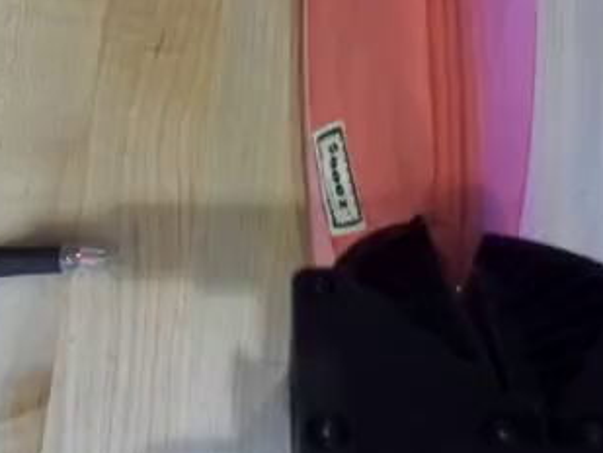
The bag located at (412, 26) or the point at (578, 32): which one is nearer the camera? bag located at (412, 26)
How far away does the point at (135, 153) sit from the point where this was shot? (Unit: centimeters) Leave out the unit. 27.7
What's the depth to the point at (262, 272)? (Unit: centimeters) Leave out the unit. 27.6
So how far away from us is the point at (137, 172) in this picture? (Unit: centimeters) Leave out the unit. 27.6
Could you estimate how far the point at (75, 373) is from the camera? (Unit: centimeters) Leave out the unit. 26.7
